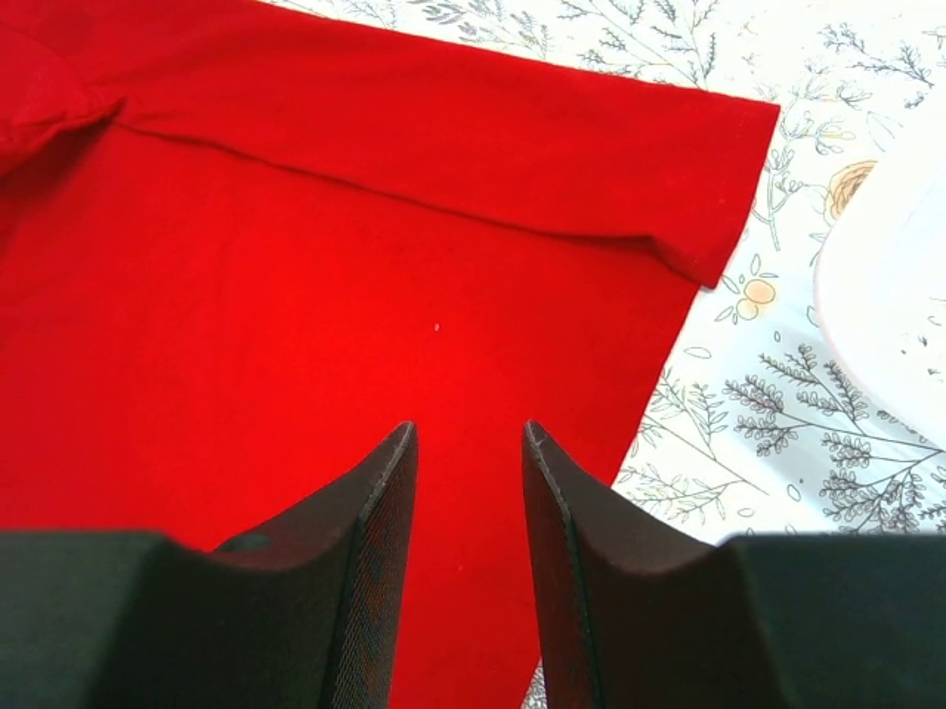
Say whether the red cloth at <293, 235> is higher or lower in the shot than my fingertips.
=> higher
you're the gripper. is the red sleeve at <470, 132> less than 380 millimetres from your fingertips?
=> yes
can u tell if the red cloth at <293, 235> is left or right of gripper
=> left
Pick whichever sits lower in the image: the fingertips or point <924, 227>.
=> the fingertips
